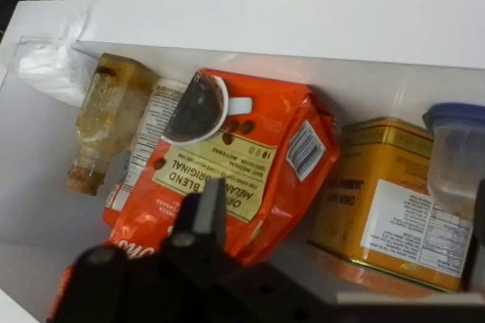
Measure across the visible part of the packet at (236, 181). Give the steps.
True span ≈ 11.4 cm
Edge pixels: (161, 140), (301, 216)
Span in pixels = √((301 − 161)² + (216 − 140)²) = 159 px
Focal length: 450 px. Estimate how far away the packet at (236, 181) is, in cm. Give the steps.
Distance = focal length × true span / span in pixels = 450 × 11.4 / 159 = 32.3 cm
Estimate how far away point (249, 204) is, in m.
0.278
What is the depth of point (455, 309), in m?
0.095
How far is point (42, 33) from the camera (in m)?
0.426
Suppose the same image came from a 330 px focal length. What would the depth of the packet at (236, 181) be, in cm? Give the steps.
Distance = focal length × true span / span in pixels = 330 × 11.4 / 159 = 23.7 cm
